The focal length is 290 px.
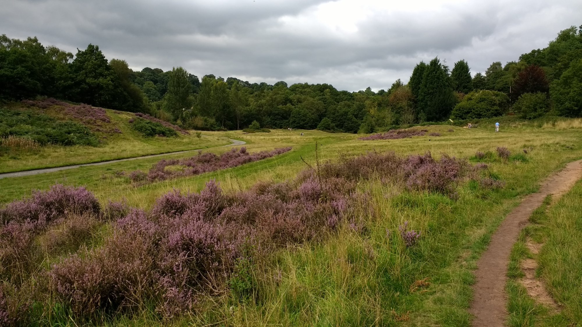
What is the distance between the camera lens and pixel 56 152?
2638cm

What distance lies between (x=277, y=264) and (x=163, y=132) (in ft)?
153

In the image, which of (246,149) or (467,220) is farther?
(246,149)

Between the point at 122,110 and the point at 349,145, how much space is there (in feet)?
159

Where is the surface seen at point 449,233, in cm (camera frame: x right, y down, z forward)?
(320, 142, 589)

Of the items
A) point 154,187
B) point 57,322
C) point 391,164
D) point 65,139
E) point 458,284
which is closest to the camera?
point 57,322

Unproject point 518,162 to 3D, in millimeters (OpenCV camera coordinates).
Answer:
(9694, -25, 12438)

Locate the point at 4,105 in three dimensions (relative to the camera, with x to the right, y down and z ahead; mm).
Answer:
(-34996, -7074, 35688)

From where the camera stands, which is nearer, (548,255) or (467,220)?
(548,255)

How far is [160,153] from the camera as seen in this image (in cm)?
3350

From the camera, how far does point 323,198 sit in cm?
757

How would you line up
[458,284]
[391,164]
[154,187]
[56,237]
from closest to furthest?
1. [458,284]
2. [56,237]
3. [391,164]
4. [154,187]

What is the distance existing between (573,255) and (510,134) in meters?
32.3

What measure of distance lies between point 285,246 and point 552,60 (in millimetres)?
103064

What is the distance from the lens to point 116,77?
190 feet

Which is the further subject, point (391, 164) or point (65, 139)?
point (65, 139)

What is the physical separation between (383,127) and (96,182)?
195 ft

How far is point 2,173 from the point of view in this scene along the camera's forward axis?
62.1 feet

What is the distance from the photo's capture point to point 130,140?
126ft

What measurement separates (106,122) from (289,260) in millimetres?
45479

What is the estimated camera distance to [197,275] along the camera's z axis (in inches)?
163

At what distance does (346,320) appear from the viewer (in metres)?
3.25

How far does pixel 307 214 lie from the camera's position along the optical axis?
6.34 m
